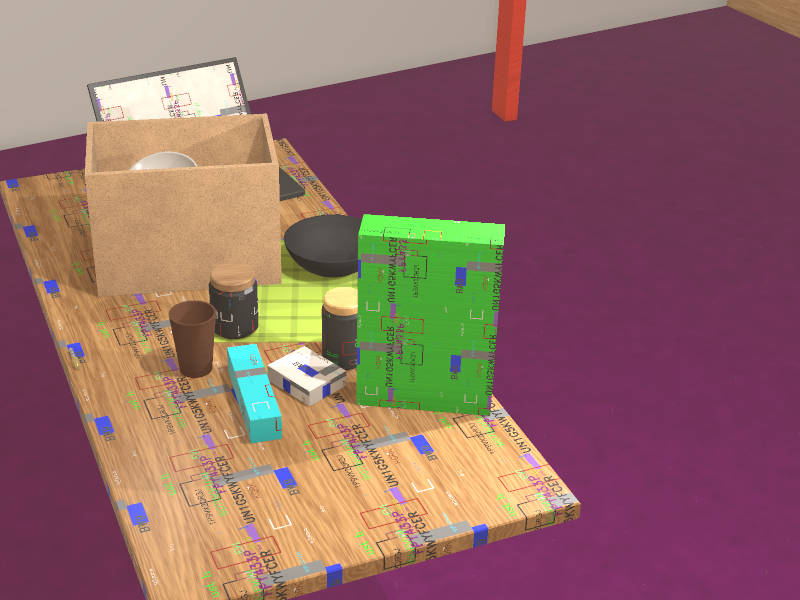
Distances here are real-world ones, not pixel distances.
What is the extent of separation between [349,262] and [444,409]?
36.7cm

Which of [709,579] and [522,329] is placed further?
[522,329]

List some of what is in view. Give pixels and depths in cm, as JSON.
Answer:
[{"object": "cup", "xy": [193, 336], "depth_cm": 191.0}]

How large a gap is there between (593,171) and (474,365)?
259.2 cm

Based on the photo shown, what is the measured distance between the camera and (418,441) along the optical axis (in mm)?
1844

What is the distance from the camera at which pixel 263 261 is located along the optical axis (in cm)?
216.4

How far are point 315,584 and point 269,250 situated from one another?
696mm

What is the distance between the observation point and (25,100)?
431.4cm

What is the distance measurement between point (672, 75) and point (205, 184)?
3.36 m

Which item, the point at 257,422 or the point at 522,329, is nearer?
the point at 257,422

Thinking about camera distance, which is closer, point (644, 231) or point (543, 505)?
point (543, 505)

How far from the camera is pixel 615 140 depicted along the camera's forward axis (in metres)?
4.55

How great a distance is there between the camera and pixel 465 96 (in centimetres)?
484.0

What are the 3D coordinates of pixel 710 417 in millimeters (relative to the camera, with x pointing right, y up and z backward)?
(758, -287, -3202)

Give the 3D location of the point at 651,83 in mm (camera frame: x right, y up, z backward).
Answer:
(957, 824, -4994)

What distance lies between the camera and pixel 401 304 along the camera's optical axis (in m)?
1.81

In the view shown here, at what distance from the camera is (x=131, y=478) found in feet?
5.77

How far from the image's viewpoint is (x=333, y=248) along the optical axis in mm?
2283
